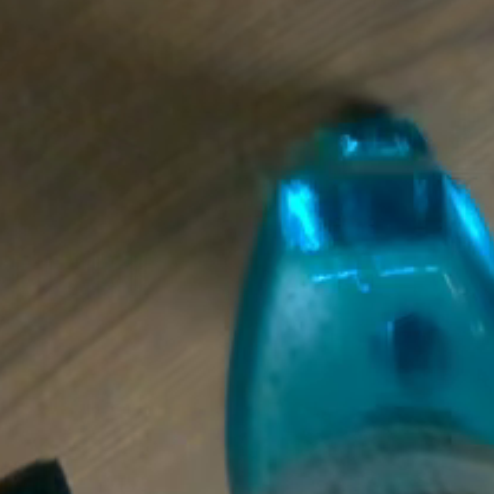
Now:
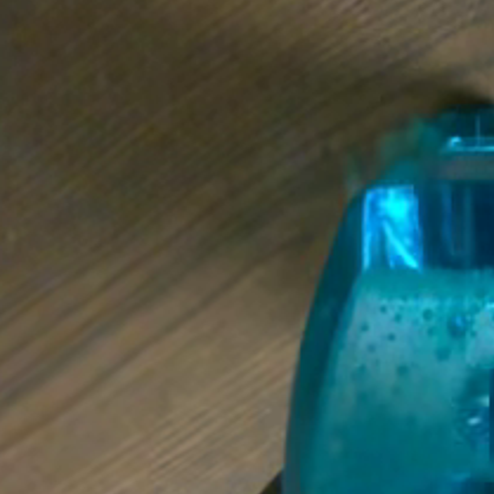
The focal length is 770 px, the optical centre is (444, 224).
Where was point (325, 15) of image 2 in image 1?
[234, 30]
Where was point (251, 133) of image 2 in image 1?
[171, 142]
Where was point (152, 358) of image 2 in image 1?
[88, 358]
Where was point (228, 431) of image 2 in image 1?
[164, 423]
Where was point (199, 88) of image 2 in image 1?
[119, 102]
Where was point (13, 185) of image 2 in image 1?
out of view
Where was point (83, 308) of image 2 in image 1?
[19, 315]
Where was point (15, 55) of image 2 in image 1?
out of view
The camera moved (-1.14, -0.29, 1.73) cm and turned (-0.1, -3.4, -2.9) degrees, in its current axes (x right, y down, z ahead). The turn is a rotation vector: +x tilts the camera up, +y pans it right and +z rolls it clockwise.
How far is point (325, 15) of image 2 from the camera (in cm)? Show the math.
Match in image 1: (234, 30)
Lens distortion: small
With the camera's turn undone = (234, 30) rotated by (0.1, 3.4, 2.9) degrees = (292, 22)
Shift in x = 292 − 325 = -33 px
Pixels from centre = 292 − 444 = -152 px
Depth = (focal length × move right − pixels from centre × move ahead) ÷ shift = (770 × (-1.14) − (-152) × 1.73) ÷ (-33) = (-877.8 − (-262.96)) ÷ (-33) = -614.84 ÷ (-33) = 18.6 cm
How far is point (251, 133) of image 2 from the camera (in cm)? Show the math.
Match in image 1: (171, 142)
Lens distortion: small
With the camera's turn undone = (171, 142) rotated by (0.1, 3.4, 2.9) degrees = (226, 130)
Shift in x = 226 − 251 = -25 px
Pixels from centre = 226 − 444 = -218 px
Depth = (focal length × move right − pixels from centre × move ahead) ÷ shift = (770 × (-1.14) − (-218) × 1.73) ÷ (-25) = (-877.8 − (-377.14)) ÷ (-25) = -500.66 ÷ (-25) = 20.0 cm
